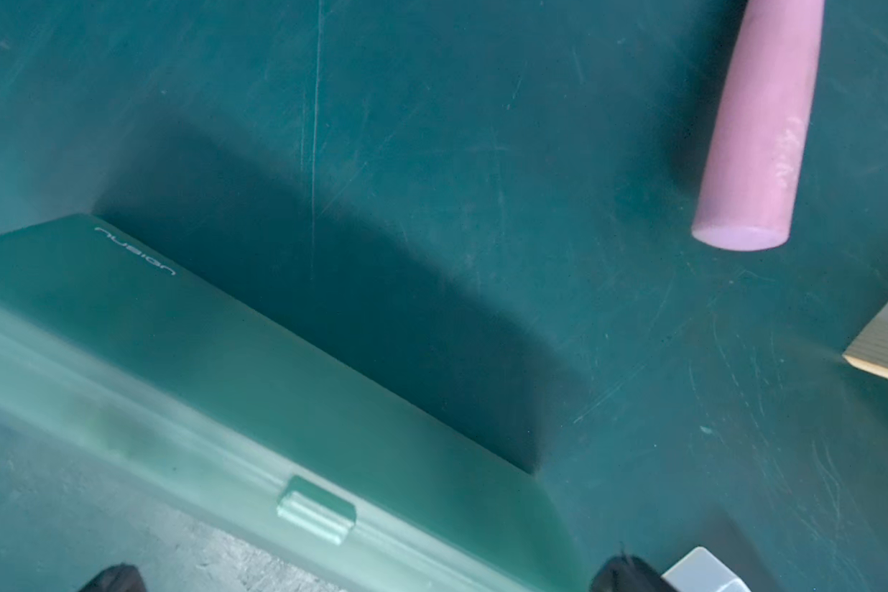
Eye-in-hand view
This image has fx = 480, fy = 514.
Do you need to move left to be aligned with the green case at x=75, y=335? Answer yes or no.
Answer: Yes.
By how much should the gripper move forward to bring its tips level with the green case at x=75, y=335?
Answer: About 1.1 in along the axis.
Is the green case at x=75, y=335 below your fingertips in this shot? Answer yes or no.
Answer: No.
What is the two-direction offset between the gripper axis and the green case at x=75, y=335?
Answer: It's 2.6 in to the left and 1.2 in up in the gripper's frame.
